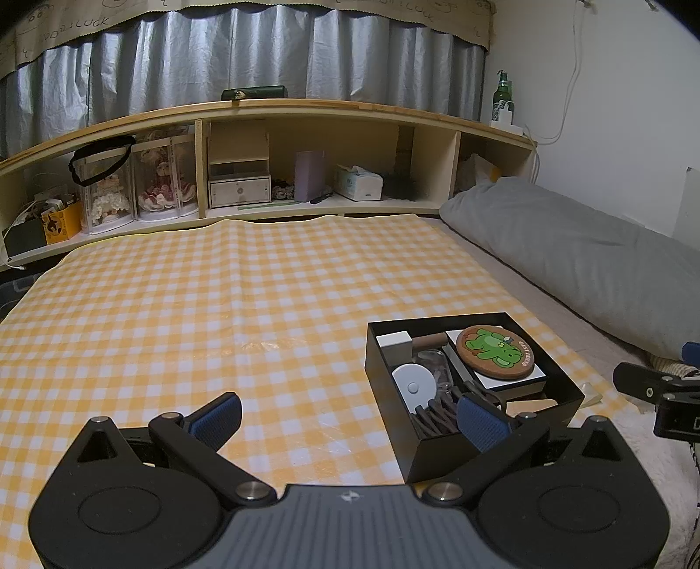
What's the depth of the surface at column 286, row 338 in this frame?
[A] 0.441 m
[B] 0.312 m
[A]
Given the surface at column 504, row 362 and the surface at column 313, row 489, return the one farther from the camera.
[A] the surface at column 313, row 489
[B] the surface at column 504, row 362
[B]
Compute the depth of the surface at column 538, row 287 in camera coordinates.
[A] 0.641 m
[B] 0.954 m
[A]
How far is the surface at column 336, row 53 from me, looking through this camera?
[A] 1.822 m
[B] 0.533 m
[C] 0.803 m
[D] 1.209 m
[C]
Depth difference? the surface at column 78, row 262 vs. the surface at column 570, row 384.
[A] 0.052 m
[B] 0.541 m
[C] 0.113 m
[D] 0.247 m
[D]
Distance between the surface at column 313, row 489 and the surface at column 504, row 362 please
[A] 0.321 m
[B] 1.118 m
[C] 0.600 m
[A]
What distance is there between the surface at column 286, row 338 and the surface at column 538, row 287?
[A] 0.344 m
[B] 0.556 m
[B]
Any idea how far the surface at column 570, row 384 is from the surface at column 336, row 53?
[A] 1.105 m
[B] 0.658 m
[A]
